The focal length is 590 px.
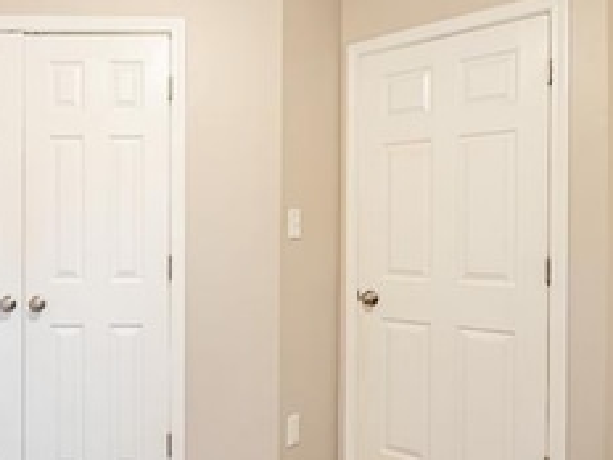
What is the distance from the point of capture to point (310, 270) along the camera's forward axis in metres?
2.62

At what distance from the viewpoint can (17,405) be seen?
2212 mm

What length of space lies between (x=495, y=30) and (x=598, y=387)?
1.36 m

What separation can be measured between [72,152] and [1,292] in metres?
0.64

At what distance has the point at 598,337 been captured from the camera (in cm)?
227

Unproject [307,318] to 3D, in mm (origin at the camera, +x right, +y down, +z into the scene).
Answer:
(-36, 386, 2602)

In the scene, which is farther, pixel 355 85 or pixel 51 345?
pixel 355 85

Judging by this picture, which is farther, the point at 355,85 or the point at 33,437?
the point at 355,85

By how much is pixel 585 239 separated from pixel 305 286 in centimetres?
103

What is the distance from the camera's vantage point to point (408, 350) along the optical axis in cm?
266

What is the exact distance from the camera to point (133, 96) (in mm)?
2330

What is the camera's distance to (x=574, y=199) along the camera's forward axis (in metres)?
2.33

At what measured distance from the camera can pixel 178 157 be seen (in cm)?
235

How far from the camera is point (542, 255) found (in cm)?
239

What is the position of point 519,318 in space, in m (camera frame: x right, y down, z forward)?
(0.75, 0.34, 2.43)

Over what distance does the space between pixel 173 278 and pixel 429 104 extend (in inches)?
50.6

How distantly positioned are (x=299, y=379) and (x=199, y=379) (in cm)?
44

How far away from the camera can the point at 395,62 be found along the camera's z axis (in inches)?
107

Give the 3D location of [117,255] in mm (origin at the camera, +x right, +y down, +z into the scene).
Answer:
(-798, 104, 2318)

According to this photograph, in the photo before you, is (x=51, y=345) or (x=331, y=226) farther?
(x=331, y=226)

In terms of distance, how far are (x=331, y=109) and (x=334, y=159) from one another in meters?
0.22
